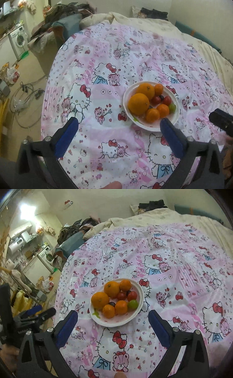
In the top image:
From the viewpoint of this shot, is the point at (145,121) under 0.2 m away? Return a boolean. False
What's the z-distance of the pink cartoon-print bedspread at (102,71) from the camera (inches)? About 14.9 in.
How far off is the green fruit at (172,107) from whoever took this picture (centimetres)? Looks like 28.1 cm.
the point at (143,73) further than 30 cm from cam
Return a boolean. True
